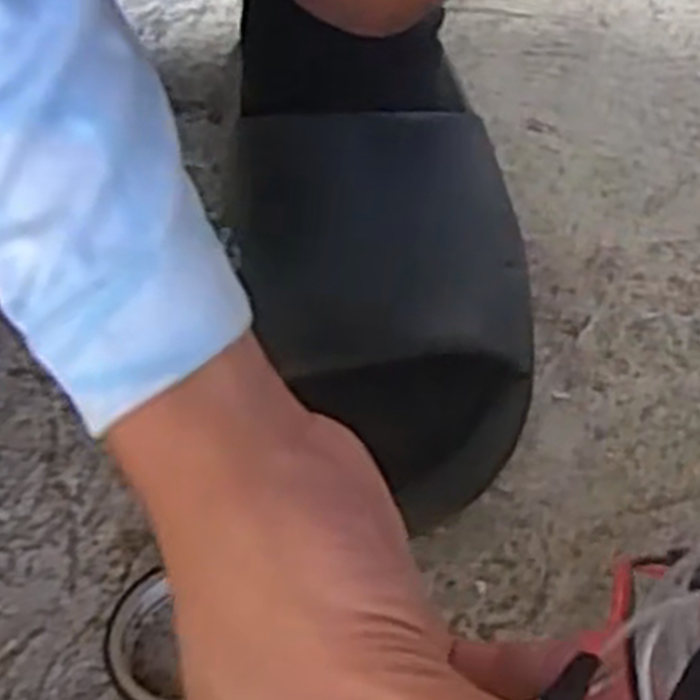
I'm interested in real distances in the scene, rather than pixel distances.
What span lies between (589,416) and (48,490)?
199 mm

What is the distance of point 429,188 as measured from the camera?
40.9 cm

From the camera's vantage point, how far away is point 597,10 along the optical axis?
0.540 m

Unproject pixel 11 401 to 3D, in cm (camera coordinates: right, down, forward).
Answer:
(-12.6, 1.9, 42.9)

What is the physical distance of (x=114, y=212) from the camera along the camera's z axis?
0.249 metres

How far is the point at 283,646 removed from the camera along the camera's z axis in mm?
231

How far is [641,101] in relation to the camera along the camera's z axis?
0.505 metres

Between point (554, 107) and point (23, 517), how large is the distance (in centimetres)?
28.7

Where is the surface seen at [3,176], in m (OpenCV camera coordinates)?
(-0.073, -0.037, 0.243)

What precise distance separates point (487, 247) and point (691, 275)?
10.2cm

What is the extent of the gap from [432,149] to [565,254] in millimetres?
80

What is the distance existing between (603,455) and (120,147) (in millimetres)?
226

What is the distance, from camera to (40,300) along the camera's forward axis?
24.5cm

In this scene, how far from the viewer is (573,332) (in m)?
0.438

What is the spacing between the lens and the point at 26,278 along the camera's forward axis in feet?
0.806

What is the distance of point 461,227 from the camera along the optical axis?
0.404 meters

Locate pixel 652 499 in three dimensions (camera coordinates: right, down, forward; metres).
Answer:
(0.108, 0.053, 0.393)

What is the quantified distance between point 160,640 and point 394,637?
0.166m
